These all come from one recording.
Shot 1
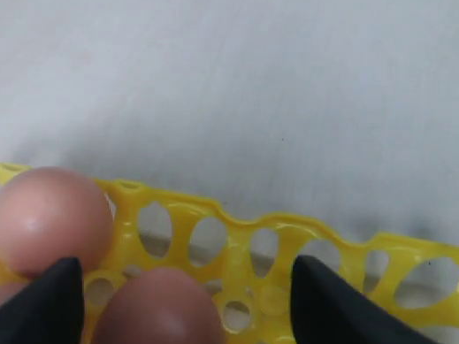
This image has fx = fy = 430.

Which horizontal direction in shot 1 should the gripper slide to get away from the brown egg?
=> right
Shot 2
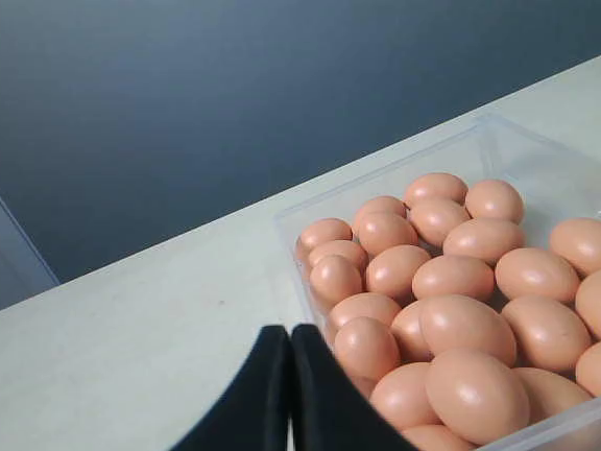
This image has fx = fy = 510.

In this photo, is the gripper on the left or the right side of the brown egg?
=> left
